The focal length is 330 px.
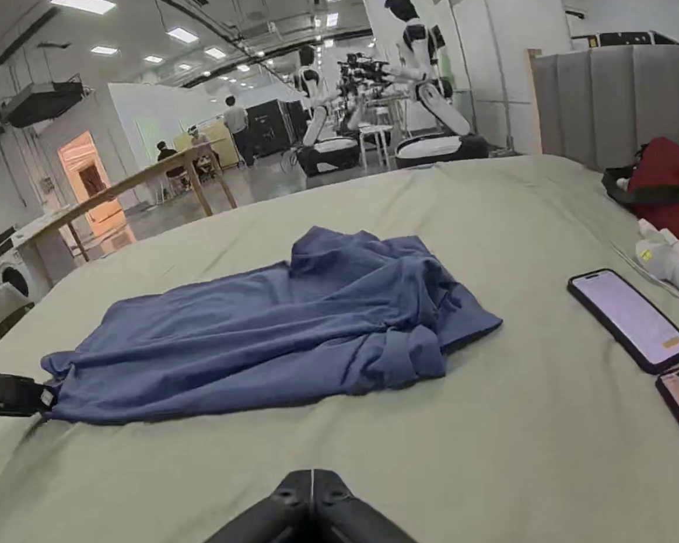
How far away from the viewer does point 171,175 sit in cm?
608.2

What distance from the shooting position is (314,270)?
0.454 metres

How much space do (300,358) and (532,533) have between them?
0.252 m

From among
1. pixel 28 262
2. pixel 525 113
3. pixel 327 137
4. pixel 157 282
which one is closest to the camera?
pixel 157 282

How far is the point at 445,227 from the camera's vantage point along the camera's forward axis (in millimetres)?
554

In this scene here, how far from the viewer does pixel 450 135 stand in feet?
7.952

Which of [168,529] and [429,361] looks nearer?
[168,529]

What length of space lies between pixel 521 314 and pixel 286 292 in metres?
0.292

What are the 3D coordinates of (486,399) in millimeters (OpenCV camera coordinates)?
(122, 99, 239)

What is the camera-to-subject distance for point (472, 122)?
3672 millimetres

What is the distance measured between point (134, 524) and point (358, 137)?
4219mm

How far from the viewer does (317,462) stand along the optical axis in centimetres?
21.8

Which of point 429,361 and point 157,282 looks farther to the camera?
point 157,282

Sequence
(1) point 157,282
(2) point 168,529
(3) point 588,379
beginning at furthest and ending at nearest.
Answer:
(1) point 157,282
(3) point 588,379
(2) point 168,529

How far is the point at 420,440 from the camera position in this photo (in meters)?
0.219

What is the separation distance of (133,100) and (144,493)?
8.271m

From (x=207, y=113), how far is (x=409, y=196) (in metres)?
8.155

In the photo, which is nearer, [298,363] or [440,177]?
[298,363]

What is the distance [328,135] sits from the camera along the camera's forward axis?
12.903 ft

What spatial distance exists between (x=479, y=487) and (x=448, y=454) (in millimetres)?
34

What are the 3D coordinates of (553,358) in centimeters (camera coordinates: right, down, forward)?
(19.9, 7.1, 25.7)

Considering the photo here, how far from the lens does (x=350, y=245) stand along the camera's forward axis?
0.438 m

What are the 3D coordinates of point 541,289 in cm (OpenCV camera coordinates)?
(23.9, 1.2, 35.0)
